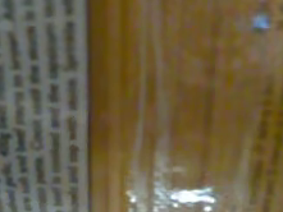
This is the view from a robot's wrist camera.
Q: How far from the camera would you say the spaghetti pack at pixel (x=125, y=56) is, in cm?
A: 4.6 cm
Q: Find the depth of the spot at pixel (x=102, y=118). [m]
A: 0.049 m
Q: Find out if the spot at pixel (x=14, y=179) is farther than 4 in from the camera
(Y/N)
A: N
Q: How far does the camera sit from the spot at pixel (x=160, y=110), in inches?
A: 1.9 in
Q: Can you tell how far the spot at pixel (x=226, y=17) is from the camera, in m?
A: 0.045 m
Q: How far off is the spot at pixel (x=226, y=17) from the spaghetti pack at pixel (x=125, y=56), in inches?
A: 0.5 in
